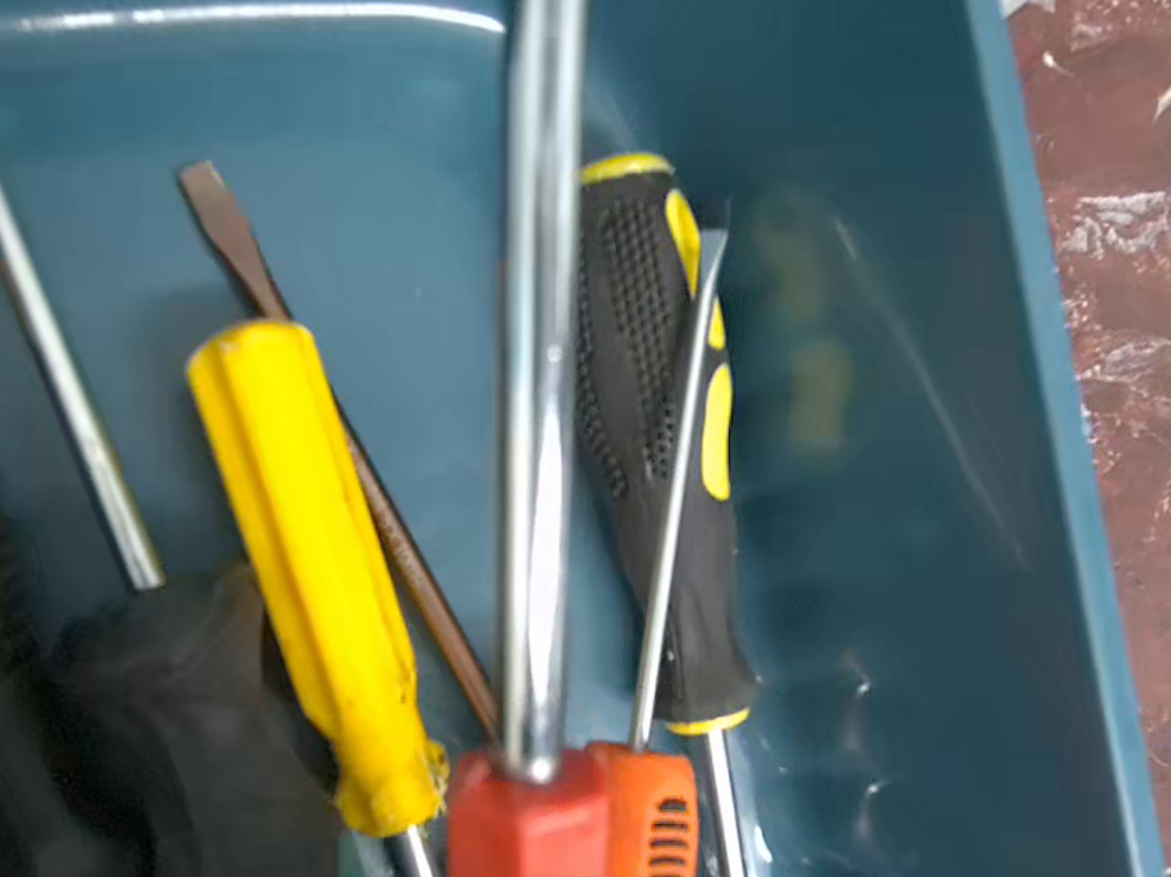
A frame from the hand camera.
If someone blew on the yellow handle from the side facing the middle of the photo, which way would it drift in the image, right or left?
Left.
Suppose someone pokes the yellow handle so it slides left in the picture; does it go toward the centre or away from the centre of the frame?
Away from the centre.
